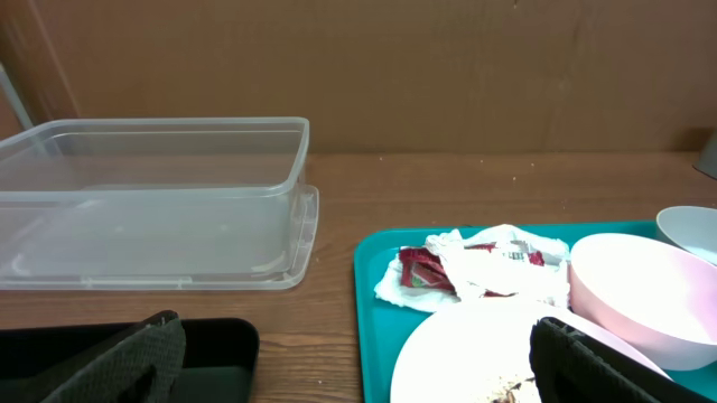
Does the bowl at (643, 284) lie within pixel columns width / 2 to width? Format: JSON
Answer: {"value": "yes"}
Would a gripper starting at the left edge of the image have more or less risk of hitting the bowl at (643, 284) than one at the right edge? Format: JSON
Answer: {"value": "less"}
